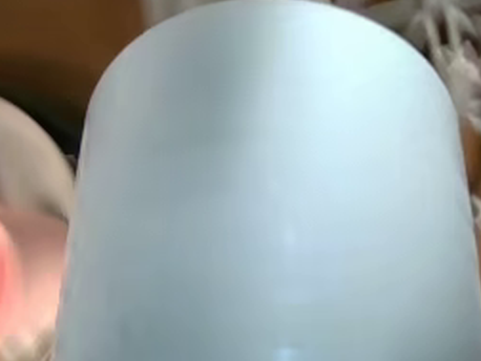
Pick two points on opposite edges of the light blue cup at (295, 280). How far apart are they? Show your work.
Physical size ≈ 5.7 cm
Edge pixels: (67, 280), (478, 280)
Apparent size = 478 - 67 = 411 px
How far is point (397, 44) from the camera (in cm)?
9.4
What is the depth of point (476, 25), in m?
0.296
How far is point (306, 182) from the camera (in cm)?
7.6
